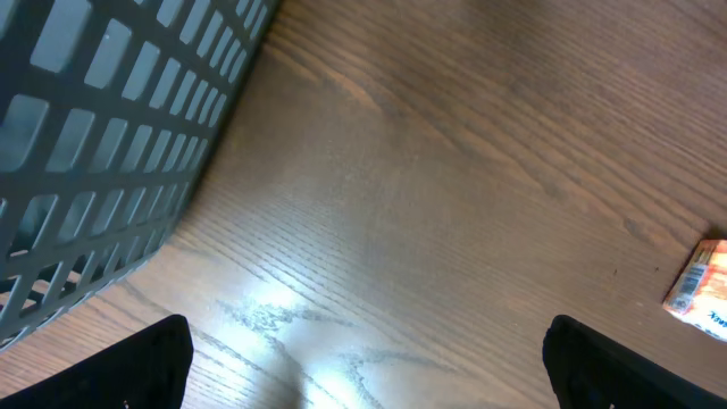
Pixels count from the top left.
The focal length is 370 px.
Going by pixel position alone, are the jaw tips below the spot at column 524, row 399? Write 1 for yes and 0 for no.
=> 0
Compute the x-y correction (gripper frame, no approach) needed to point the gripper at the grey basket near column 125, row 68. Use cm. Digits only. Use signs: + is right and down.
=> -9.9, -5.6
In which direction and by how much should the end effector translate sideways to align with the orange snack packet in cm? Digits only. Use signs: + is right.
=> +28.0
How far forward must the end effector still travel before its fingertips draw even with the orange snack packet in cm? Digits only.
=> 17.1
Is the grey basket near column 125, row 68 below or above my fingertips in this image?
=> above
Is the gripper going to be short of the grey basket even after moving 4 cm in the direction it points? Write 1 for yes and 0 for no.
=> 1
